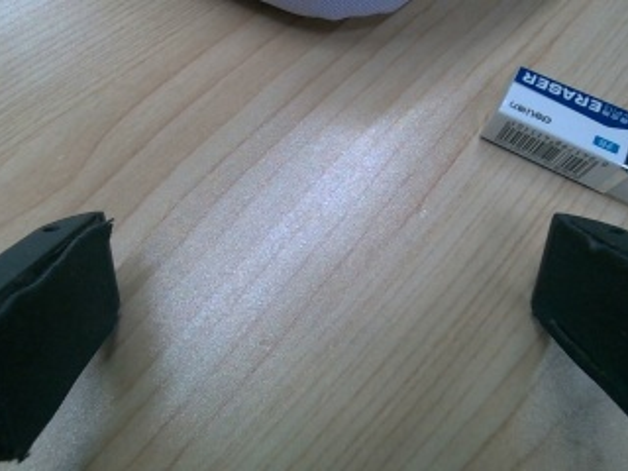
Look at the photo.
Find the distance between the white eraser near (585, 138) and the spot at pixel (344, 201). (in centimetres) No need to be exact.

6 cm.

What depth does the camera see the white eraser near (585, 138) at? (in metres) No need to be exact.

0.10 m.

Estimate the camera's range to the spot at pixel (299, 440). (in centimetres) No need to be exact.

8 cm.

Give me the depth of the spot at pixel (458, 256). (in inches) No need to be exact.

4 in.

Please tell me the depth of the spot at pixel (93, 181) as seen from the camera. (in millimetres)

105 mm.

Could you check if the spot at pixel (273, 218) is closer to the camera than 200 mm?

Yes.

